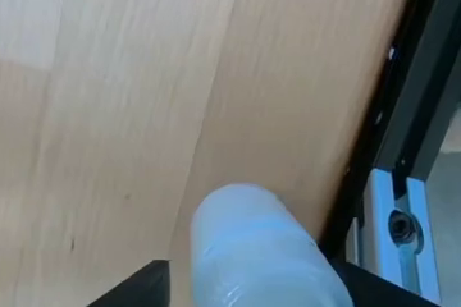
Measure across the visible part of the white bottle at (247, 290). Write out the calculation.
Physical size ≈ 2.9 cm
Edges: (193, 296), (340, 280)
Size in pixels = √((340 − 193)² + (296 − 280)²) = 148 px
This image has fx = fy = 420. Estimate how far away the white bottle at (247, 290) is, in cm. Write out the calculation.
Distance from the camera = focal length × physical size / size in pixels = 420 × 2.9 / 148 = 8.2 cm
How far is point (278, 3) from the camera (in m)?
0.124
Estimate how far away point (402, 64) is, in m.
0.131
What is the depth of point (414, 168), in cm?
13.7
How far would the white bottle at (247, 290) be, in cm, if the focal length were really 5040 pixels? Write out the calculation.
Distance from the camera = focal length × physical size / size in pixels = 5040 × 2.9 / 148 = 98.8 cm
